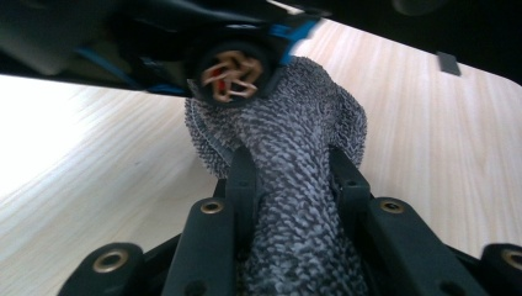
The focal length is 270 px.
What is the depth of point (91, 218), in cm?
13.3
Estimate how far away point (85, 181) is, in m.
0.146
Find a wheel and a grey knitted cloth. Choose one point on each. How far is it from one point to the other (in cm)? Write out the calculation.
Wheel: pixel (233, 69), depth ≈ 7.5 cm
Grey knitted cloth: pixel (302, 262), depth ≈ 5.5 cm
Gap across the image ≈ 4.8 cm
Depth gap = 7.5 − 5.5 = 2.0 cm
Total distance = √(gap across the image² + depth gap²) = √(4.8² + 2.0²) = 5.2 cm
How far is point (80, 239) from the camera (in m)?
0.127
